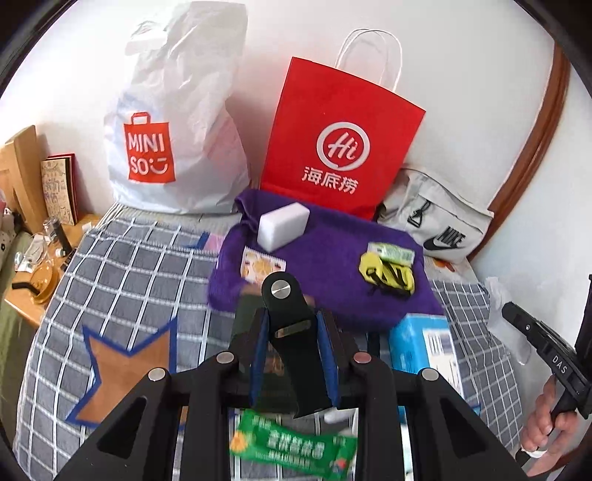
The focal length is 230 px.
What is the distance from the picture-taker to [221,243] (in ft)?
1.08

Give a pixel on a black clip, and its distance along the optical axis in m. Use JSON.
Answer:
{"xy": [292, 318], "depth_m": 0.116}

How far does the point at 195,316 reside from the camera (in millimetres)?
242

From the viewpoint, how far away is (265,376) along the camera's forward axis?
169mm

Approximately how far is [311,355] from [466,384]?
36.1cm

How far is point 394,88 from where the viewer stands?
331 millimetres

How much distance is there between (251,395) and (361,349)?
0.25 metres

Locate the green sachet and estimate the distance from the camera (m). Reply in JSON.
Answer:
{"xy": [292, 446], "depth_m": 0.167}

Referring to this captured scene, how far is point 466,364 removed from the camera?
0.28 metres

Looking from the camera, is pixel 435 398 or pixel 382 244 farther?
pixel 382 244

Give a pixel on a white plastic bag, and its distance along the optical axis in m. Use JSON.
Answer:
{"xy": [174, 126], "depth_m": 0.207}

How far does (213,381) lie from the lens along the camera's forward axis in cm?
6.4

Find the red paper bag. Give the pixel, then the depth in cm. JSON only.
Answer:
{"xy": [340, 141], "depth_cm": 31.4}

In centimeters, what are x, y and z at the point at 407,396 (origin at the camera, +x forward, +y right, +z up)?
(6.3, 4.1, -5.0)

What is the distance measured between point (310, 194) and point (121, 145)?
324 millimetres

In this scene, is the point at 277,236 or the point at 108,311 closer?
the point at 108,311

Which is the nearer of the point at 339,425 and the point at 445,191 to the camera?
the point at 339,425

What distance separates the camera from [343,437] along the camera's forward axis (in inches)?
6.96

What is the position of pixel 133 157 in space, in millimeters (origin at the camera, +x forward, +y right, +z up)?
(234, -218, 137)

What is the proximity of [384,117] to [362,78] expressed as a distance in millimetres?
70

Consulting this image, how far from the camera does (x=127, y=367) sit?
0.17m
